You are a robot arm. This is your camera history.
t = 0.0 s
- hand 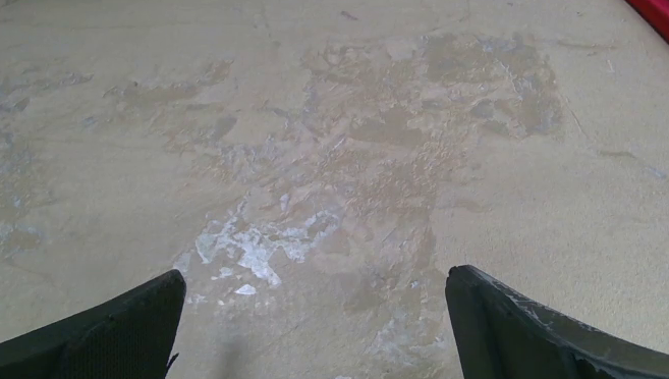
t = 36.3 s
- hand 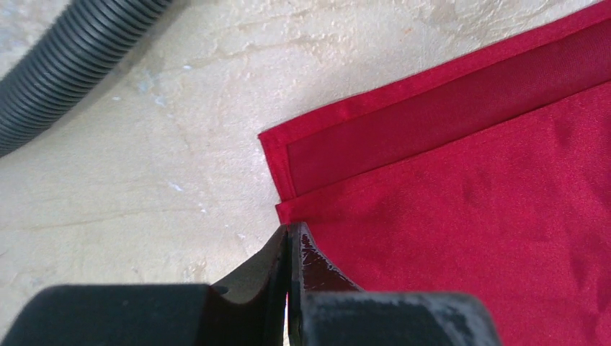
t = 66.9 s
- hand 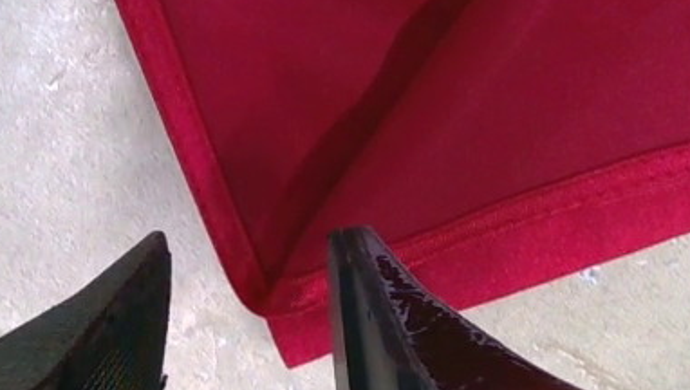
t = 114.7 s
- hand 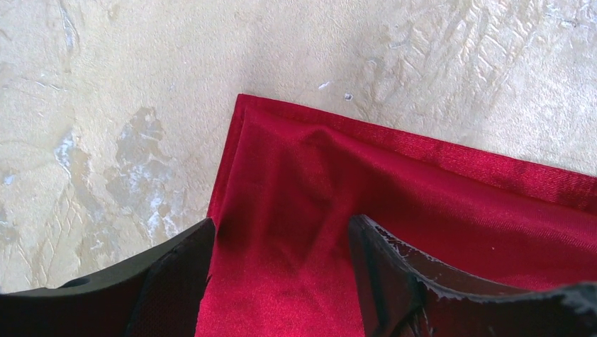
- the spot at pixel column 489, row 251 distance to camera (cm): 13.5
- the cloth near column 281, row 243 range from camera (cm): 15.6
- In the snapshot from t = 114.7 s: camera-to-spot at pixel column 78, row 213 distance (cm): 18.5
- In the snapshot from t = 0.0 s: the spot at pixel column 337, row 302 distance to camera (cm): 18.4
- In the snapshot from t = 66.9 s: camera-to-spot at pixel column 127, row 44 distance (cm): 15.4
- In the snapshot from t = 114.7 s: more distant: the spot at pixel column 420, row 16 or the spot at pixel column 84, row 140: spot at pixel column 84, row 140
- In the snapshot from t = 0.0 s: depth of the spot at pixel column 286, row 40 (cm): 27.1
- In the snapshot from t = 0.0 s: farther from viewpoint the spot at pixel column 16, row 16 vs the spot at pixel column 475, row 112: spot at pixel column 16, row 16
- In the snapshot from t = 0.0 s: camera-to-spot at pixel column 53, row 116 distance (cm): 24.5
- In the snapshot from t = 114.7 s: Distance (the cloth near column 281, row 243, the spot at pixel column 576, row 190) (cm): 13.7
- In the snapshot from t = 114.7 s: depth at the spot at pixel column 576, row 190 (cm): 13.2
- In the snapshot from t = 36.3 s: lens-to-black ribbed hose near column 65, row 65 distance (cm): 12.6
